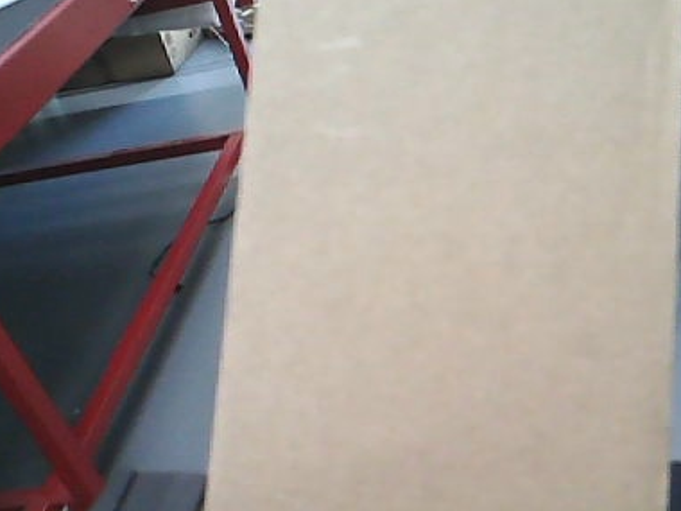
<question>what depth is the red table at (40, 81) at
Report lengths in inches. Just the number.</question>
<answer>58.7</answer>
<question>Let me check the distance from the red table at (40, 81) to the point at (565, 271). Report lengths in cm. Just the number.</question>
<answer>151.7</answer>
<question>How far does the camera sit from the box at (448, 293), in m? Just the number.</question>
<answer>0.089</answer>
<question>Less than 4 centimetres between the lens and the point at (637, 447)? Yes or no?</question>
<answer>No.</answer>
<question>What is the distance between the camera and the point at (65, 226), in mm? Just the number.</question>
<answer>2736</answer>
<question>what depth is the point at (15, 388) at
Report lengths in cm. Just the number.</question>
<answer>135.3</answer>
